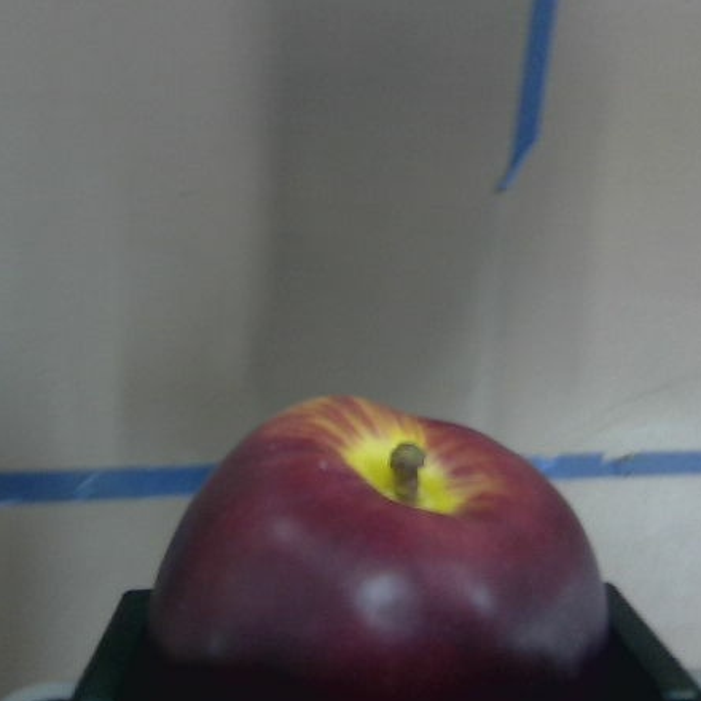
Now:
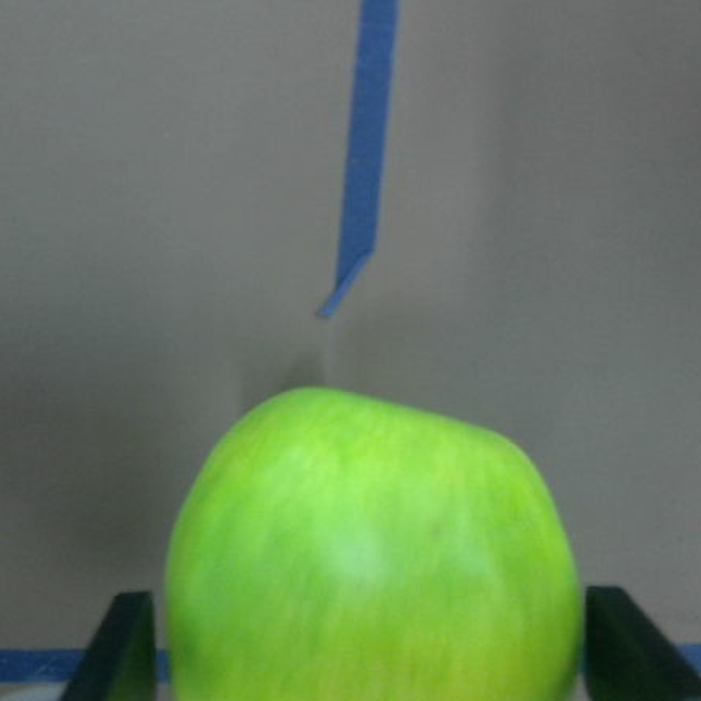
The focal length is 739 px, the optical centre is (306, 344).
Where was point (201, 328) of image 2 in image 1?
[411, 196]
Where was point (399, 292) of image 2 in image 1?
[548, 174]
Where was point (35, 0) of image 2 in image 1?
out of view
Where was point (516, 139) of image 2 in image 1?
[629, 62]
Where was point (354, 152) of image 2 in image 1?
[524, 63]
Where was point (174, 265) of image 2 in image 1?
[395, 143]
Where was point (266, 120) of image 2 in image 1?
[466, 33]
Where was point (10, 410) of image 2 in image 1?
[267, 258]
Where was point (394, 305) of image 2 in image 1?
[544, 184]
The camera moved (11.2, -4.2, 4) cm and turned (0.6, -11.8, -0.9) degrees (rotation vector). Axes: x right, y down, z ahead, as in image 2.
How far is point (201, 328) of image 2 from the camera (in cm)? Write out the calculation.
In image 1: (411, 196)
Lens distortion: small
With the camera's turn undone = (411, 196) rotated by (-0.6, 11.8, 0.9) degrees = (575, 199)
Disparity in x = 575 − 201 = 374 px
Pixels from centre = 575 − 306 = 269 px
Depth = (focal length × move right − pixels from centre × move ahead) / disparity = (739 × 11.2 − 269 × 4) / 374 = (8276.8 − 1076) / 374 = 7200.8 / 374 = 19.3 cm
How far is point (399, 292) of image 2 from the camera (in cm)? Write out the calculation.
In image 1: (548, 174)
Lens distortion: small
With the camera's turn undone = (548, 174) rotated by (-0.6, 11.8, 0.9) degrees = (734, 172)
Disparity in x = 734 − 399 = 335 px
Pixels from centre = 734 − 306 = 428 px
Depth = (focal length × move right − pixels from centre × move ahead) / disparity = (739 × 11.2 − 428 × 4) / 335 = (8276.8 − 1712) / 335 = 6564.8 / 335 = 19.6 cm
